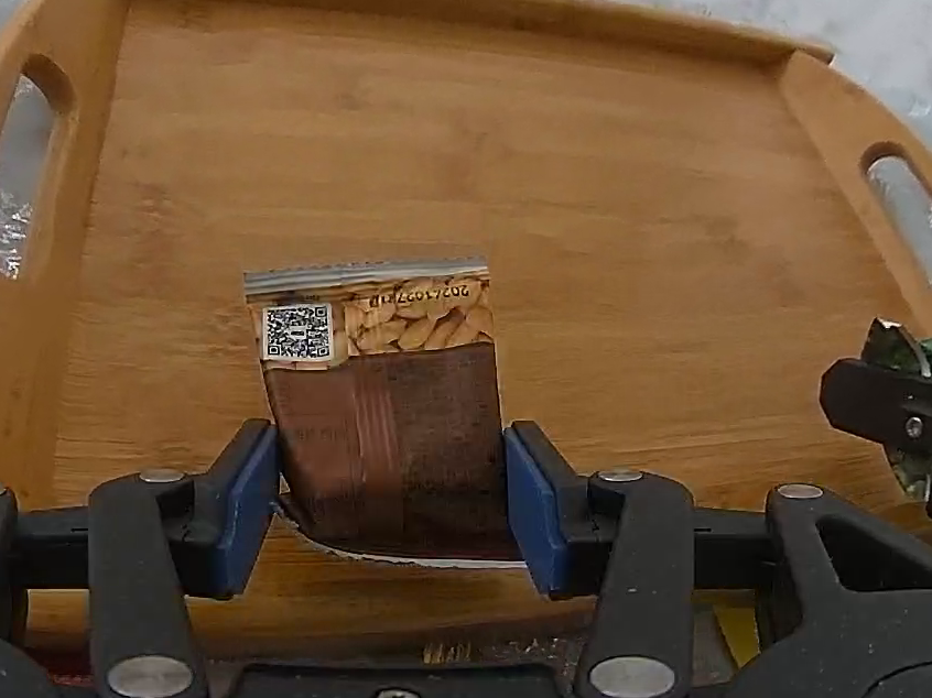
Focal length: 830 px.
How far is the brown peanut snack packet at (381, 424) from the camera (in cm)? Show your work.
True size ≈ 6.0 cm
Endpoints: (365, 264), (396, 561)
Size in pixels = √((396 − 365)² + (561 − 264)²) = 299 px
Depth = focal length × true size / size in pixels = 830 × 6.0 / 299 = 16.7 cm
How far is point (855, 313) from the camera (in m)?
0.27
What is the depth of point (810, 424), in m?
0.23
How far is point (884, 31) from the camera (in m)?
0.47
